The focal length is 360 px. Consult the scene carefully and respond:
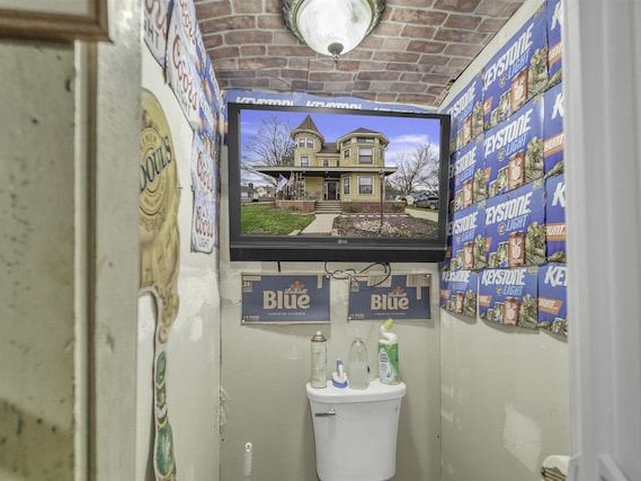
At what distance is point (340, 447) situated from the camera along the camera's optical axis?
63.5 inches

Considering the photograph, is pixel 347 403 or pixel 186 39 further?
pixel 347 403

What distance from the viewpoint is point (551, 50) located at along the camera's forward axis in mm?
1027

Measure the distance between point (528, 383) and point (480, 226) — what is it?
598mm

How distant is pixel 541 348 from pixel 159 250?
112 cm

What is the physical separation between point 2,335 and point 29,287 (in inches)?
2.1

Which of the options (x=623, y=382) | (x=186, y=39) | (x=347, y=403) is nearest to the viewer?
(x=623, y=382)

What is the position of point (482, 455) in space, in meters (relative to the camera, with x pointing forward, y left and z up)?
(1.41, -0.65, -0.85)

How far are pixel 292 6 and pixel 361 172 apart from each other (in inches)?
29.2

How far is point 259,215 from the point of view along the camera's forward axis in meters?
1.70

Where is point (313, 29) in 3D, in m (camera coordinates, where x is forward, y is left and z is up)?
(1.28, 0.02, 0.74)

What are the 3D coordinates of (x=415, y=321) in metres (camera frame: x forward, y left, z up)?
(1.88, -0.50, -0.43)

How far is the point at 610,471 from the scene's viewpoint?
44 cm

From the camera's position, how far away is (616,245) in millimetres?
455

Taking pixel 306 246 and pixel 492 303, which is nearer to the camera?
pixel 492 303

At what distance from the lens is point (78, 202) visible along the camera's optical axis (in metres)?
0.39

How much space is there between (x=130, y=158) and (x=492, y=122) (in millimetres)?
1325

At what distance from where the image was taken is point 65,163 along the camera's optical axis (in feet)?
1.26

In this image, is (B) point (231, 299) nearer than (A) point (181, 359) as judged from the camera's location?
No

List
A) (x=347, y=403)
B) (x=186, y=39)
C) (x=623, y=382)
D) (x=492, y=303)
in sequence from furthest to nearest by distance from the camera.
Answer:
1. (x=347, y=403)
2. (x=492, y=303)
3. (x=186, y=39)
4. (x=623, y=382)

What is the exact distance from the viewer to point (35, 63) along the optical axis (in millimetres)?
383

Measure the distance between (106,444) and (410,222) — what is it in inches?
60.4

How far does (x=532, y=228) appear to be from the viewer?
1.10 m
